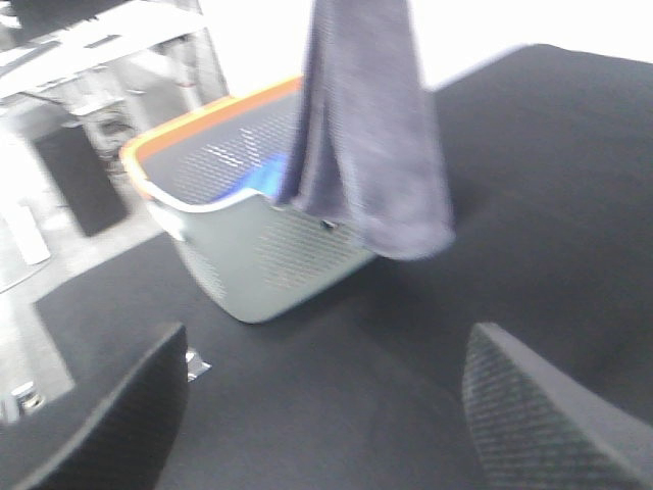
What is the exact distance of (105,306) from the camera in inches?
28.16

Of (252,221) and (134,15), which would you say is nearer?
(252,221)

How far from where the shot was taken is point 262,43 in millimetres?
1524

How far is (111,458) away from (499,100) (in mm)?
1035

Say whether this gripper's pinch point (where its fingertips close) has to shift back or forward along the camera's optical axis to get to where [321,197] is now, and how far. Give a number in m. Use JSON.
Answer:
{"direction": "forward", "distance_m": 0.353}

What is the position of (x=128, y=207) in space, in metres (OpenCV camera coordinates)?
(-0.886, -0.088, 2.286)

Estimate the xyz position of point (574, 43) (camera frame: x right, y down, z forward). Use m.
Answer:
(0.571, -0.424, 1.187)

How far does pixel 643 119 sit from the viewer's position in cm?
85.9

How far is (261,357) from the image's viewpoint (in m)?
0.60

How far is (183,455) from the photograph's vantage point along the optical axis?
1.688ft

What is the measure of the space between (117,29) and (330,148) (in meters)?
1.61

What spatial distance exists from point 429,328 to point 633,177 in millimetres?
407

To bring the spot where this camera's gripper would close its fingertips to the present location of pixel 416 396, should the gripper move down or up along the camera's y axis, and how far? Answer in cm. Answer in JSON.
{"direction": "down", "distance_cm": 14.0}

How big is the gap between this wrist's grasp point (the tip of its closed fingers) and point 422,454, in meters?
0.40

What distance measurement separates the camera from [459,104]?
1.02 metres

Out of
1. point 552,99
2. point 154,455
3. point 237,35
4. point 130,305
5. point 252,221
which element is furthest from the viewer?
point 237,35

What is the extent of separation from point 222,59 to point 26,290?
1.11 m

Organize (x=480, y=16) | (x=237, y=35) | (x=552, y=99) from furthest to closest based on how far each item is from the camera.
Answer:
(x=237, y=35)
(x=480, y=16)
(x=552, y=99)

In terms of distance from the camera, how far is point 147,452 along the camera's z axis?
0.10 meters

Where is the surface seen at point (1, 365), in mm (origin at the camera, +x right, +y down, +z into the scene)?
(-1013, 431, 1604)

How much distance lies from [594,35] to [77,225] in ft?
6.52

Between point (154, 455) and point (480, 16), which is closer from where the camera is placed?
point (154, 455)

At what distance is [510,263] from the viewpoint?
647 mm

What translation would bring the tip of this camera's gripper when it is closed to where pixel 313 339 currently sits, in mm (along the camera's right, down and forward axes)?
(-16, 101, 483)

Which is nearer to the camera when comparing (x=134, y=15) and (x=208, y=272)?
(x=208, y=272)

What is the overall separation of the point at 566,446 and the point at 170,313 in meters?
0.66

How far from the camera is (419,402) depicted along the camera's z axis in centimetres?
51.4
